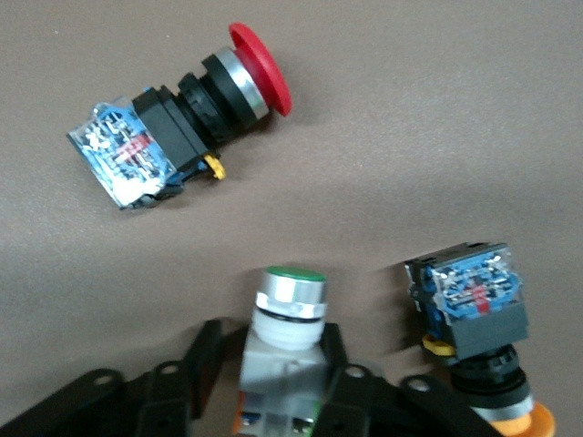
Checking: how far is the whitish-grey green button seen at (290, 314) from my camera right now? Answer in a sentence. In this image, the depth of the whitish-grey green button seen at (290, 314) is roughly 12.9 cm.
What's the length of the vector from the spot at (493, 182) to the whitish-grey green button seen at (290, 314)? Answer in a sentence. The direct distance between the spot at (493, 182) and the whitish-grey green button seen at (290, 314) works out to 11.5 cm.
Camera distance of the spot at (493, 182)? Answer in a sentence. The spot at (493, 182) lies at roughly 16.6 cm from the camera.
If I'm looking through this camera, how far away is the spot at (84, 299)? Answer in a sentence. Looking through the camera, the spot at (84, 299) is about 14.9 cm away.
Distance from camera to the spot at (507, 179): does it exceed 20 cm? nope
From the camera, how far is the spot at (191, 197)? Answer in a sentence. Along the camera's viewing axis, the spot at (191, 197) is 15.3 cm out.
Distance of the spot at (527, 204) from the lens? Answer in a sentence. Seen from the camera, the spot at (527, 204) lies at a depth of 16.8 cm.
